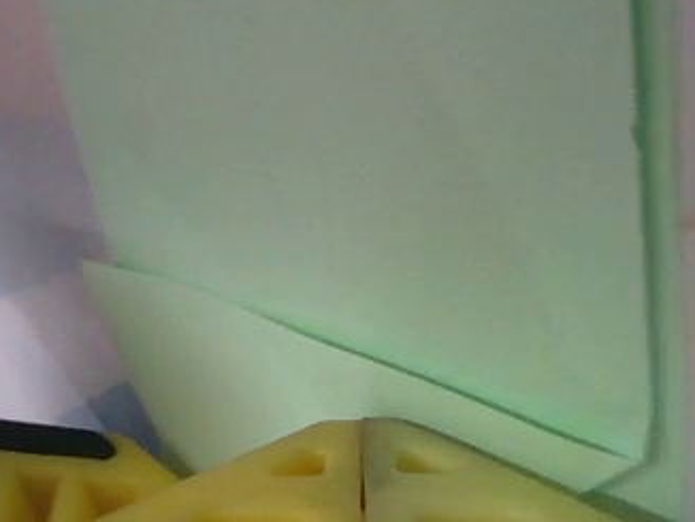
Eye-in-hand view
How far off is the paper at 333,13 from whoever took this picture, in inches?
Roughly 3.3 inches.
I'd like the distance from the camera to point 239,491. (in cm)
Roughly 7.6 centimeters.
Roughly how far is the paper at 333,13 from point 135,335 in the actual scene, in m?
Roughly 0.087 meters.
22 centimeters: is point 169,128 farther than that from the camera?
No.
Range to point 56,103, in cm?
Roughly 14.6 centimeters.
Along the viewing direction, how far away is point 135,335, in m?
Roughly 0.153 meters.
